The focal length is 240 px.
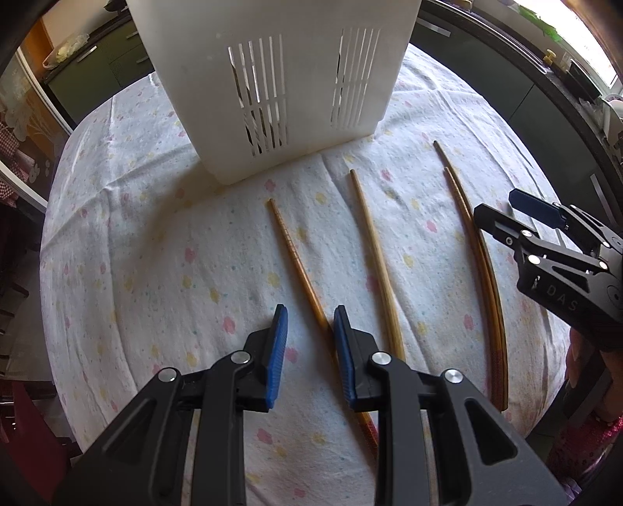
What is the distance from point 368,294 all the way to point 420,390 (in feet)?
0.243

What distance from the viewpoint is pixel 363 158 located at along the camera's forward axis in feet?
0.537

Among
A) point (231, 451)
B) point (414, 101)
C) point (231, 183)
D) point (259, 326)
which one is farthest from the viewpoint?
point (414, 101)

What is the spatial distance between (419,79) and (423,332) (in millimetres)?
288

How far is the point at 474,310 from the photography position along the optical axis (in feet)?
0.429

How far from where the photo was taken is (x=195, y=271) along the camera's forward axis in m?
0.135

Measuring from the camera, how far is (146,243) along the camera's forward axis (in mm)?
140

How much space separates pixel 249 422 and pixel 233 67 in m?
0.179

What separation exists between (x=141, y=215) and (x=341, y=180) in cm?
14.9

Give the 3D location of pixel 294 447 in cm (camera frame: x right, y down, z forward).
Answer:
(-0.9, 11.0, 10.4)

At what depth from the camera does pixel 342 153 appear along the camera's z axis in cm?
16.4

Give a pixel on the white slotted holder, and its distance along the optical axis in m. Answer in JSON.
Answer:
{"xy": [273, 78], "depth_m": 0.090}

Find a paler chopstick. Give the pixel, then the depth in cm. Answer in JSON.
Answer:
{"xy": [376, 249], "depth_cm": 14.0}

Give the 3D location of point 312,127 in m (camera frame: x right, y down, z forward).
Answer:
(0.002, -0.080, 0.136)

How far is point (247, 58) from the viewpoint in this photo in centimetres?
7.4

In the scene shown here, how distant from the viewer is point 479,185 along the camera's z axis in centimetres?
16.4

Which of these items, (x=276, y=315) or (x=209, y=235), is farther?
(x=209, y=235)

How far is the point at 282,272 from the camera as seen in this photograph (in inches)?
5.37

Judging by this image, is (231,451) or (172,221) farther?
(172,221)
